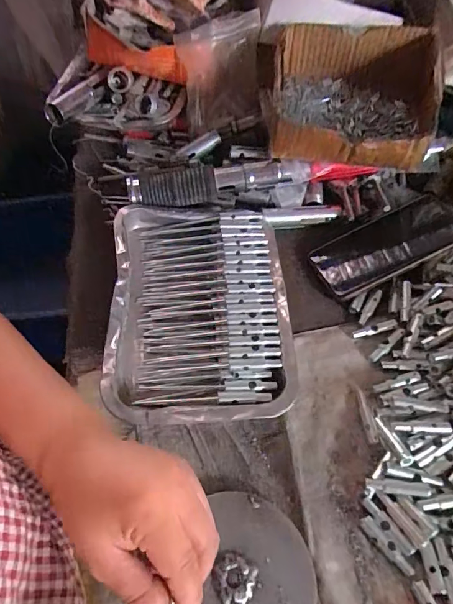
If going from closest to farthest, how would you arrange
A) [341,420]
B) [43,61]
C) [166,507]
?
1. [166,507]
2. [341,420]
3. [43,61]

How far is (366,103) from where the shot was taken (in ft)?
1.78

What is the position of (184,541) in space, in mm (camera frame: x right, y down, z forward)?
(-24, 134, 227)

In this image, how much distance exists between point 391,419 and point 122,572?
0.28m

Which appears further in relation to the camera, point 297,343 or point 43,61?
point 43,61

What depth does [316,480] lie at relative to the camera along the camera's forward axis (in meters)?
0.38

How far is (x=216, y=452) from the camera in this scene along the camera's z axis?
1.253 ft

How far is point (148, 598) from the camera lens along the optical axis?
228 millimetres

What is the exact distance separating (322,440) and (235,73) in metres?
0.46

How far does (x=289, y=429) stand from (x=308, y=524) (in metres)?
0.08

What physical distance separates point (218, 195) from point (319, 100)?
17.6 cm

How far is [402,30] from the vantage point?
51.0cm

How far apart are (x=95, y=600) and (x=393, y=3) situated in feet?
2.34

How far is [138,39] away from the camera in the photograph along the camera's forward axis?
532 mm

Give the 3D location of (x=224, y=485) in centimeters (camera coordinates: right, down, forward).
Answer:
(-0.3, 16.5, 36.8)

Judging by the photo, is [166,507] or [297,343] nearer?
[166,507]

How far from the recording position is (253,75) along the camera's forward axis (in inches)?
22.01

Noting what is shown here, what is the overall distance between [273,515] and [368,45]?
536 millimetres

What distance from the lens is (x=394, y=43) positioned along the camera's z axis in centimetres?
51.9

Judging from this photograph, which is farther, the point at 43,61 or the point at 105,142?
the point at 43,61

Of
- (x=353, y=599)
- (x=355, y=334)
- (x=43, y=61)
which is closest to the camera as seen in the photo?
(x=353, y=599)

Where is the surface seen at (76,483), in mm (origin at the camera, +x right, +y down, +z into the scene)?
(-93, 113, 248)

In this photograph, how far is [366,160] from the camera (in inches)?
18.75
